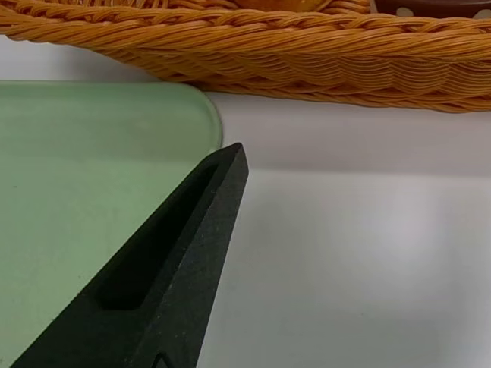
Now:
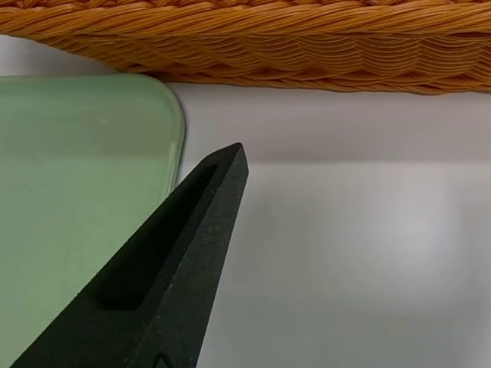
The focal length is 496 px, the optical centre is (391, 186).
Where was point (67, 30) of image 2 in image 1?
[130, 44]
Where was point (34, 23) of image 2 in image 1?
[101, 37]
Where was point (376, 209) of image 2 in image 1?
[400, 219]
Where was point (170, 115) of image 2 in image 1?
[208, 124]
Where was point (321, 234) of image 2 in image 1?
[348, 240]
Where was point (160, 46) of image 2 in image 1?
[207, 59]
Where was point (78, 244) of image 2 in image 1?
[119, 241]
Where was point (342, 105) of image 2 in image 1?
[369, 119]
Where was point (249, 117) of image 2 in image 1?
[281, 127]
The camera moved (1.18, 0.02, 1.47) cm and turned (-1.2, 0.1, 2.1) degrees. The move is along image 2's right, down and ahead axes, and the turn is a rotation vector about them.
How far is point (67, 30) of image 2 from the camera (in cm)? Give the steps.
Match in image 1: (130, 44)
Lens distortion: small
Corrected for the turn = (130, 44) rotated by (1.2, -0.1, -2.1) degrees = (122, 42)
Parallax in x = 122 − 67 = 55 px
Pixels from centre = 122 − 391 = -269 px
Depth = (focal length × move right − pixels from centre × move ahead) ÷ parallax = (496 × 1.18 − (-269) × 1.47) ÷ 55 = (585.28 − (-395.43)) ÷ 55 = 980.71 ÷ 55 = 17.8 cm
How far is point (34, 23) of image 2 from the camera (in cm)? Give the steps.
Match in image 1: (101, 37)
Lens distortion: small
Corrected for the turn = (101, 37) rotated by (1.2, -0.1, -2.1) degrees = (92, 36)
Parallax in x = 92 − 34 = 58 px
Pixels from centre = 92 − 391 = -299 px
Depth = (focal length × move right − pixels from centre × move ahead) ÷ parallax = (496 × 1.18 − (-299) × 1.47) ÷ 58 = (585.28 − (-439.53)) ÷ 58 = 1024.81 ÷ 58 = 17.7 cm
